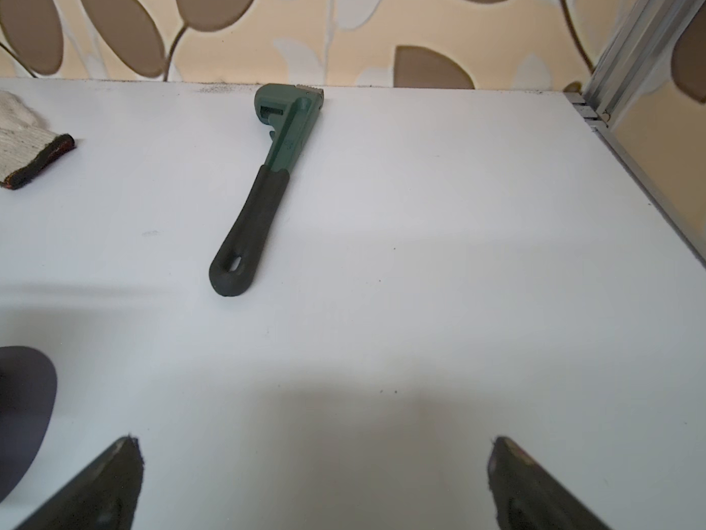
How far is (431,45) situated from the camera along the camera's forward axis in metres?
0.40

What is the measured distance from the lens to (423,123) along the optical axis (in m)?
0.35

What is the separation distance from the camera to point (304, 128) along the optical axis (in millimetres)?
296

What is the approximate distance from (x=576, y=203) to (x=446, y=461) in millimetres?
225

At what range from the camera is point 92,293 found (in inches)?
7.60

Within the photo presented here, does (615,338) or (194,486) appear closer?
(194,486)

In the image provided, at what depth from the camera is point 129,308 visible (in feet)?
0.62

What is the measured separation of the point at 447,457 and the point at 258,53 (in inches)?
16.32

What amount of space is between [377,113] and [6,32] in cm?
42.7

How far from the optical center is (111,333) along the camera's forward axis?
0.18 m

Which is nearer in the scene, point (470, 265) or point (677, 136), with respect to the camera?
point (470, 265)

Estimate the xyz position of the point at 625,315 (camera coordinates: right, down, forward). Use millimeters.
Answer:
(163, 29, 228)

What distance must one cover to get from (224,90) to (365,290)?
28.5cm

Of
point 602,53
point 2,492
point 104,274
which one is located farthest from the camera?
point 602,53

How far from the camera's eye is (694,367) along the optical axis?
21.2cm

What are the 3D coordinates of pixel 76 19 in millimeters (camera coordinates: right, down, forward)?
(-305, -253, 343)

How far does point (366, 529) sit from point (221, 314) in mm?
124

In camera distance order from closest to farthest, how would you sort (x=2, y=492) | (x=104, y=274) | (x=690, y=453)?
(x=2, y=492) → (x=690, y=453) → (x=104, y=274)

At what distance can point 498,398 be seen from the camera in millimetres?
186

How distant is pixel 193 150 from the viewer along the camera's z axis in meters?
0.29

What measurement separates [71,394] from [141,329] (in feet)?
0.14

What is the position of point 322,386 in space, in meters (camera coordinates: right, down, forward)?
(-0.017, 0.059, 0.177)

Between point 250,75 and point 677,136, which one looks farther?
point 250,75
